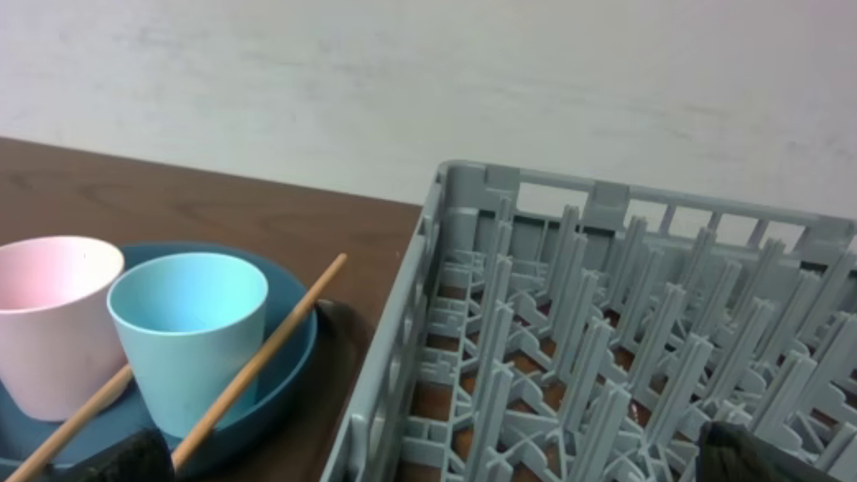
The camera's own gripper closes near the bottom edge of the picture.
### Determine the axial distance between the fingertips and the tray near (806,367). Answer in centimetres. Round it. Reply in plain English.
16 centimetres in the pointing direction.

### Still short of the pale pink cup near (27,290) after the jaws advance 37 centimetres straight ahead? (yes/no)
No

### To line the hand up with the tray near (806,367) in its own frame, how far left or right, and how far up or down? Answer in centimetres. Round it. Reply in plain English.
To line the gripper up with the tray near (806,367) in its own frame, it should move 20 centimetres to the right and 8 centimetres down.

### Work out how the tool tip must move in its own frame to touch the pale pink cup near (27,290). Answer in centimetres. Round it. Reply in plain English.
Move the gripper 22 centimetres to the left, 6 centimetres down and 19 centimetres forward.

